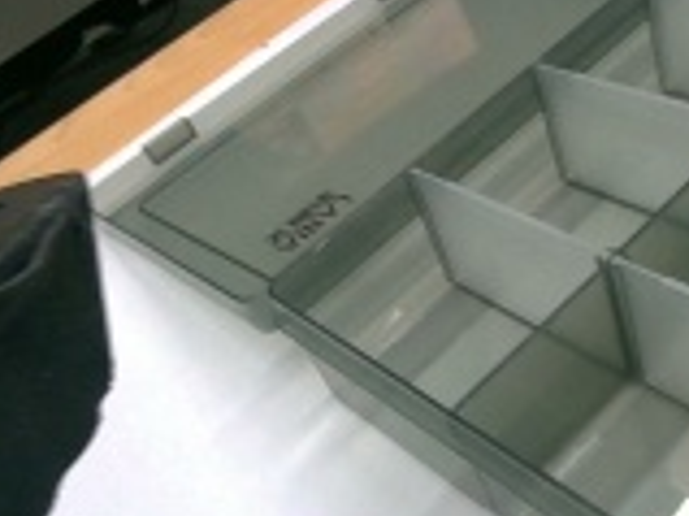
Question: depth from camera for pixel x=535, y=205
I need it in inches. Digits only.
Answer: 10.7

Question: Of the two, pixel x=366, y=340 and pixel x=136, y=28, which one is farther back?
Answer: pixel x=136, y=28

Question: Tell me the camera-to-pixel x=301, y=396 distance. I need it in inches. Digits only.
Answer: 9.9

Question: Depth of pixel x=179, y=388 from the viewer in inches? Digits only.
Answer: 10.7

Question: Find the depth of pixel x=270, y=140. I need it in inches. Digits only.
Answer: 13.8

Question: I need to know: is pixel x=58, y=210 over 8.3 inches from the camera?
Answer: No

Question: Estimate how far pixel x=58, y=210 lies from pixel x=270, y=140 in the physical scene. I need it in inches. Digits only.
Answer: 10.4

